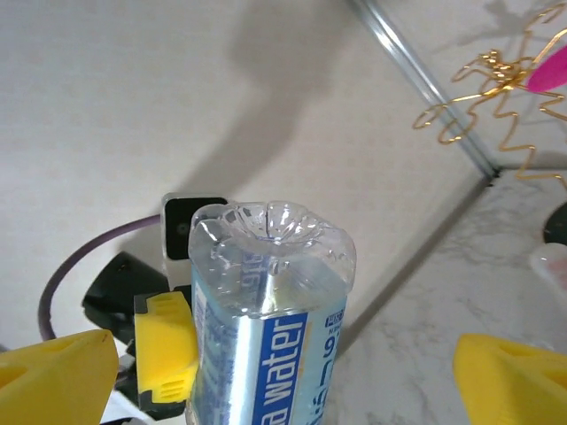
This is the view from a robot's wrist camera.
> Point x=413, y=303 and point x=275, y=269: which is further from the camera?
Point x=413, y=303.
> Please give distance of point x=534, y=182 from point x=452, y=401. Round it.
approx 47 cm
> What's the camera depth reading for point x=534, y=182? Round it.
Approximately 70 cm.
